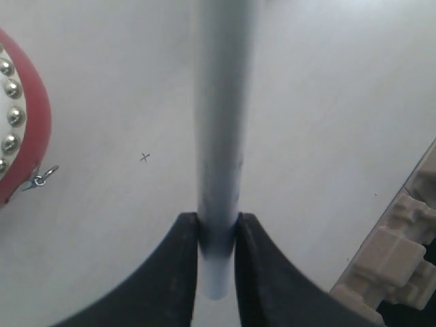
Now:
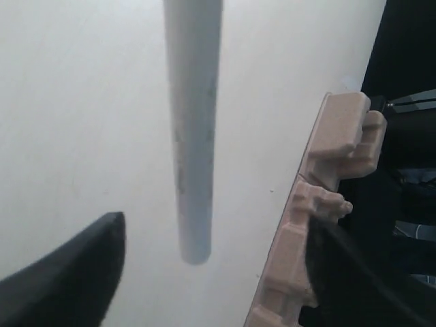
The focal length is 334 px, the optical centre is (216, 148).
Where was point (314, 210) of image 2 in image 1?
[412, 221]
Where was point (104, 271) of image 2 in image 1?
on the gripper
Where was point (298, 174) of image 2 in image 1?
[403, 187]
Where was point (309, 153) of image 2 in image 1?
[418, 172]
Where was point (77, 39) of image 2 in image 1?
[258, 42]
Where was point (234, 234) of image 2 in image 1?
[336, 218]
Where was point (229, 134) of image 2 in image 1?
[350, 136]
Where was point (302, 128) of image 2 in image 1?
[416, 148]
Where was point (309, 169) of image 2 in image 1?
[415, 186]
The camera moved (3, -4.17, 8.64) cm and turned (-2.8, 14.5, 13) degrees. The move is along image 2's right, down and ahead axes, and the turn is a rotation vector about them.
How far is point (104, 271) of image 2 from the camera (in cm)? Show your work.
Same point in image 1: it moves with the camera, so can't triangulate
Depth ≈ 10.0 cm
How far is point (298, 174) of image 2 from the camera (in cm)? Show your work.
Same point in image 1: (403, 187)
Lens distortion: small
Without the rotation = (403, 187) rotated by (2.8, -14.5, -13) degrees = (306, 138)
Parallax in y = 138 - 174 = -36 px
Pixels from centre = 138 - 148 = -10 px
Depth = (focal length × move down - pixels from centre × move ahead) / parallax = (334 × (-4.17) - (-10) × 8.64) / (-36) = (-1392.78 - (-86.4)) / (-36) = -1306.38 / (-36) = 36.3 cm
